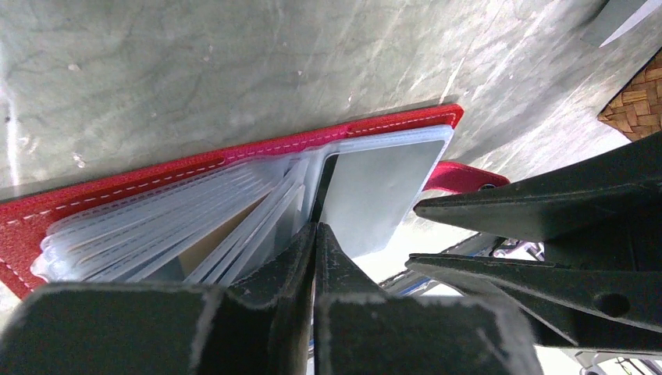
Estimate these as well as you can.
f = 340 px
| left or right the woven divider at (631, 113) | Right. |
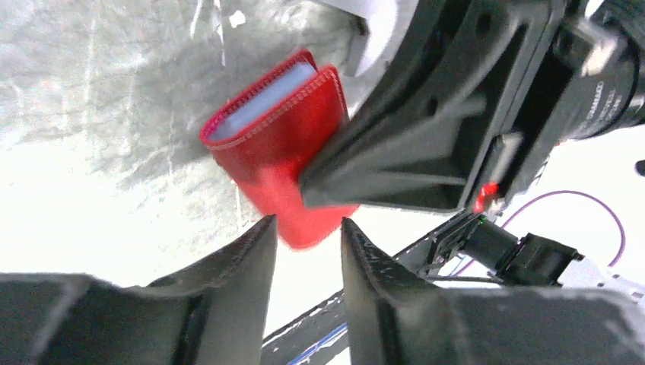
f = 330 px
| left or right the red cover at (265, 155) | Left. |
